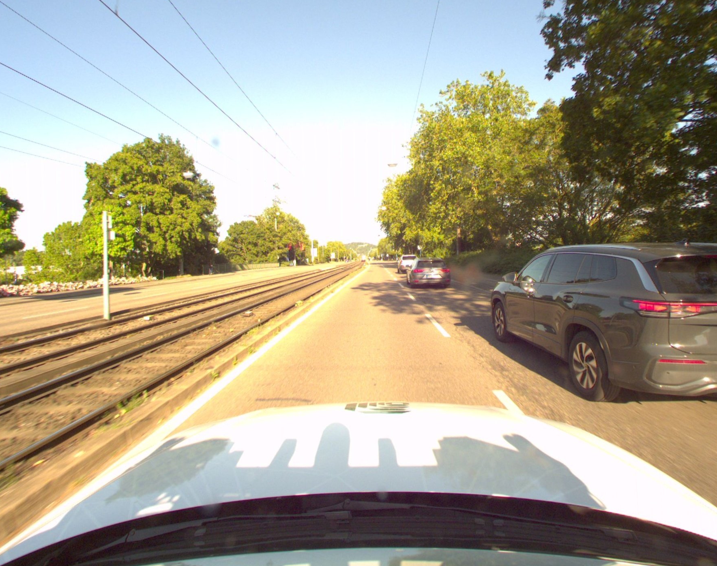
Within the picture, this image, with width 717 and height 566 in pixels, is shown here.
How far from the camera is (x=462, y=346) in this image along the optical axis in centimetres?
672

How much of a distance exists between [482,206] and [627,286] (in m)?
27.1

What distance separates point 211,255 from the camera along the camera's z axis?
52300 millimetres

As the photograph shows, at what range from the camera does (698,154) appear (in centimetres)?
865

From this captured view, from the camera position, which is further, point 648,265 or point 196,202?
point 196,202

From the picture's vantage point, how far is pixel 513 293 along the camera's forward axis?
6.05 meters

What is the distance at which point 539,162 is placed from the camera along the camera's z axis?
25456 mm

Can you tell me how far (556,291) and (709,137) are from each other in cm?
772

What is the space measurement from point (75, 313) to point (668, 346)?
17709 mm

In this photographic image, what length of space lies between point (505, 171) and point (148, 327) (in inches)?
895

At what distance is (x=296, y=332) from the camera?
319 inches

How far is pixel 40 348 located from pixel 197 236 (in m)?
35.6

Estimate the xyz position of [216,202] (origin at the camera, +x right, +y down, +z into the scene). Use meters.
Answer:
(-20.76, -11.76, 57.75)

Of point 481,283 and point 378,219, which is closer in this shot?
point 481,283

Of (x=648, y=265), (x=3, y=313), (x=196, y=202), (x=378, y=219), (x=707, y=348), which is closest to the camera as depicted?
(x=707, y=348)

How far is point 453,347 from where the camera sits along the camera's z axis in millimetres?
6502

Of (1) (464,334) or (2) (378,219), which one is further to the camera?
(2) (378,219)

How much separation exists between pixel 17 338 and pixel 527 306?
37.5ft

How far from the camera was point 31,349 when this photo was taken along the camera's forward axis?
8.88 meters

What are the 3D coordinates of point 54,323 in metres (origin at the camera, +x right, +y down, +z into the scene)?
(-9.44, 1.19, 12.72)

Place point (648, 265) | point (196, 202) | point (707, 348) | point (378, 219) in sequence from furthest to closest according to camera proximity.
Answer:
point (378, 219), point (196, 202), point (648, 265), point (707, 348)

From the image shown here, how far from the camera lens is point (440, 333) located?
774 cm

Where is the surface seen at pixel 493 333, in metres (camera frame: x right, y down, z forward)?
(2.62, 0.95, 7.58)
